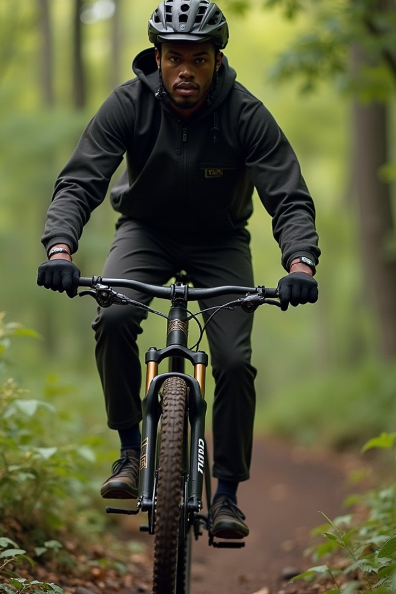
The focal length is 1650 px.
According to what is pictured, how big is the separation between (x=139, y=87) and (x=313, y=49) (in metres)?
9.61

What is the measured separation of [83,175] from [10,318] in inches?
1330

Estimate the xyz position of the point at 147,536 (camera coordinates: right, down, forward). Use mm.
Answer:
(-445, 2133, 14648)

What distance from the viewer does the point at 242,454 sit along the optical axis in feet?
27.2

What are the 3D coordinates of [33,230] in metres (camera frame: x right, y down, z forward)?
(-4.74, -1.93, 47.64)

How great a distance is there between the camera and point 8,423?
996 centimetres

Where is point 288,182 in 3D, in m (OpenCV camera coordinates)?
(0.44, -0.55, 7.99)

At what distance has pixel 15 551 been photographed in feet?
24.3

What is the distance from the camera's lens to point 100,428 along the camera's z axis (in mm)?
17001

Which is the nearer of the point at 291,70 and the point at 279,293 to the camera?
the point at 279,293

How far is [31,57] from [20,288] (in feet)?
23.4

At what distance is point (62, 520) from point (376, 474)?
8.08 m

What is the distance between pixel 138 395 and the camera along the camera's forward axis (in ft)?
27.4

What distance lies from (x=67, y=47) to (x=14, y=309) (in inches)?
456

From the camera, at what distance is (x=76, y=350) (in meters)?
38.1

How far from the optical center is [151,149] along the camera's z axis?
334 inches

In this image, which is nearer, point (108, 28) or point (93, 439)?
point (93, 439)

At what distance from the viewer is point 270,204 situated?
8.05m

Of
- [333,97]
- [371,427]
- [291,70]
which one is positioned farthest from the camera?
[333,97]

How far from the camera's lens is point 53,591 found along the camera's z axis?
7.33 m

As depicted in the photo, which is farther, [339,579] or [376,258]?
[376,258]

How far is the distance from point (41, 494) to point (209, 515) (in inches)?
69.0

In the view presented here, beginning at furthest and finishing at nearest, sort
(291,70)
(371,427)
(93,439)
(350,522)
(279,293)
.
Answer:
(371,427), (291,70), (350,522), (93,439), (279,293)
